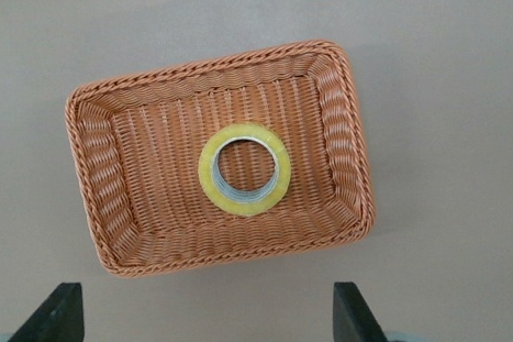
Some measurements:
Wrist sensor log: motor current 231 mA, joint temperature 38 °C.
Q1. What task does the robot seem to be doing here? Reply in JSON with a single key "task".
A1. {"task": "picking up a roll of tape from a basket or placing it there"}

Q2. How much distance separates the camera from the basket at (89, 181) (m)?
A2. 0.510 metres

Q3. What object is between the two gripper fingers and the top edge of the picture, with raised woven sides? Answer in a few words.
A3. A brown wicker-style basket

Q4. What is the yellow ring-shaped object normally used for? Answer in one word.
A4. Sticking

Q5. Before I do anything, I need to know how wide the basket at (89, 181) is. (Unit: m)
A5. 0.337 metres

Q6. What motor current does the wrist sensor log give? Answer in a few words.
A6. 231 mA

